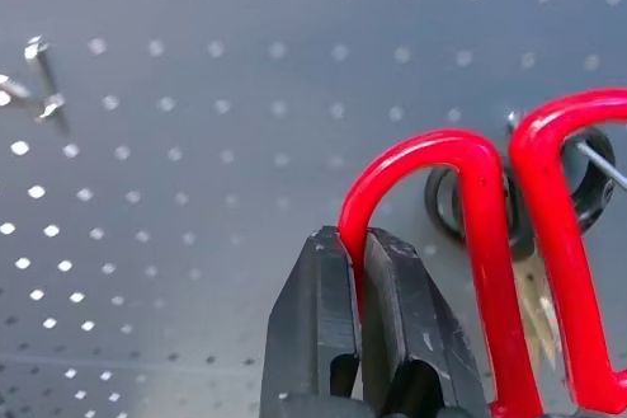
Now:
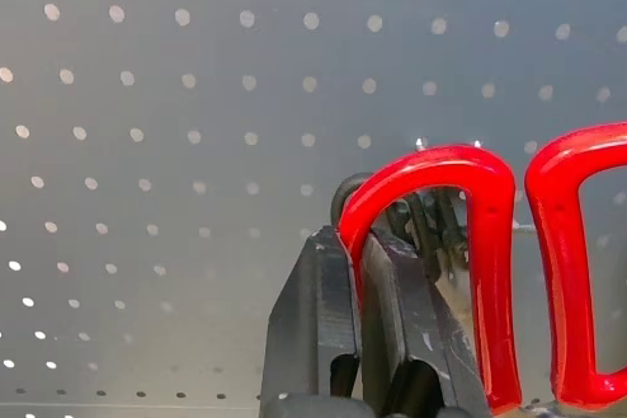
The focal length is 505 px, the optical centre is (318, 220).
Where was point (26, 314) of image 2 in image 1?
[105, 279]
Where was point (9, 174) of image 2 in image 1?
[96, 144]
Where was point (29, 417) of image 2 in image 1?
[105, 376]
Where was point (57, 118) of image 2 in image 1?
[145, 89]
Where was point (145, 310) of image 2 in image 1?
[219, 279]
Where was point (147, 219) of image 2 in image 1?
[227, 190]
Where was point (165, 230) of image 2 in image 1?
[244, 201]
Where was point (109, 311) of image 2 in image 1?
[185, 279]
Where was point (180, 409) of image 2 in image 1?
[247, 375]
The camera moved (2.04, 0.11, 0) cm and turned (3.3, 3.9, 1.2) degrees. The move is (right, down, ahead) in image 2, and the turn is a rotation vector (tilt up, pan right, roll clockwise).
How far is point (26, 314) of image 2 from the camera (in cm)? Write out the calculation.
Same point in image 1: (105, 279)
Lens distortion: small
With the camera's turn undone = (105, 279) rotated by (-3.3, -3.9, -1.2) degrees = (63, 316)
Shift in x = 63 − 26 = 37 px
Pixels from centre = 63 − 318 = -255 px
Depth = (focal length × move right − pixels from centre × move ahead) / shift = (505 × 2.04 − (-255) × 0) / 37 = (1030.2 − 0) / 37 = 1030.2 / 37 = 27.8 cm
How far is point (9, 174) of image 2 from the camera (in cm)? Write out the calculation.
Same point in image 1: (96, 144)
Lens distortion: small
With the camera's turn undone = (96, 144) rotated by (-3.3, -3.9, -1.2) degrees = (54, 177)
Shift in x = 54 − 9 = 45 px
Pixels from centre = 54 − 318 = -264 px
Depth = (focal length × move right − pixels from centre × move ahead) / shift = (505 × 2.04 − (-264) × 0) / 45 = (1030.2 − 0) / 45 = 1030.2 / 45 = 22.9 cm
